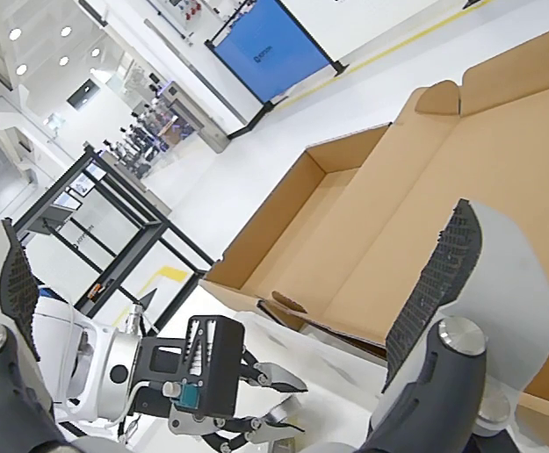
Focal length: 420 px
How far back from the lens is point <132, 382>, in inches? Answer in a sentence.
From the lens, point <132, 382> is about 13.8 in away.

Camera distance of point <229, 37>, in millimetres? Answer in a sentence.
The range from the camera to point <229, 37> is 4349 mm.

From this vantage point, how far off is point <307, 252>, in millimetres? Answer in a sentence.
Looking through the camera, point <307, 252> is about 527 mm away.

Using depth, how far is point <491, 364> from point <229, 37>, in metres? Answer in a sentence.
From point <491, 364> to point <229, 37> it is 4.718 m.

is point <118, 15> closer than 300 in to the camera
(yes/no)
Yes.

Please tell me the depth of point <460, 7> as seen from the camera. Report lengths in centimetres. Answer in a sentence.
From the lens, point <460, 7> is about 302.0 cm away.

